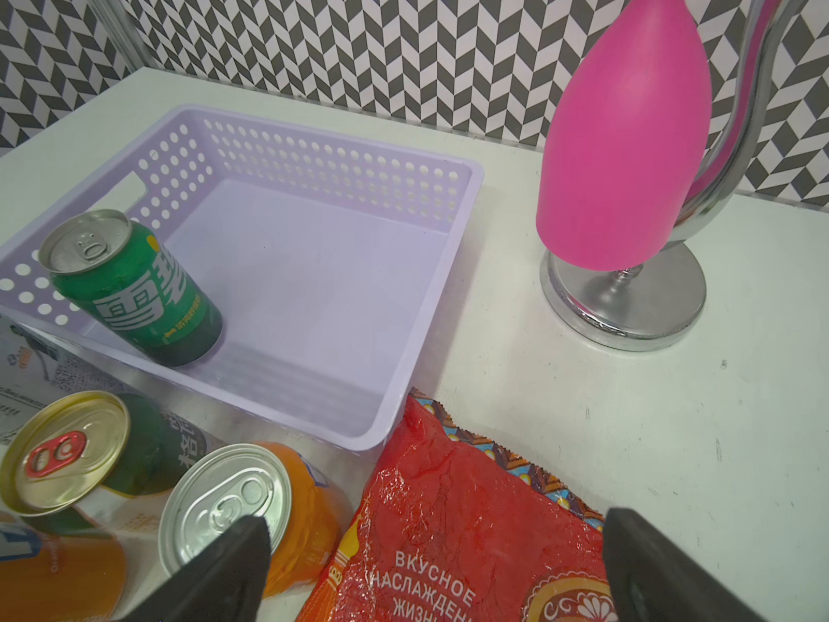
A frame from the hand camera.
If the photo were read like a map with north at the top, which of the orange can at (16, 558) or the green can at (106, 260) would be further north? The green can.
Would shifting the gripper slightly rightward, as seen by the camera, bring it nearer to the green can at (106, 260)? No.
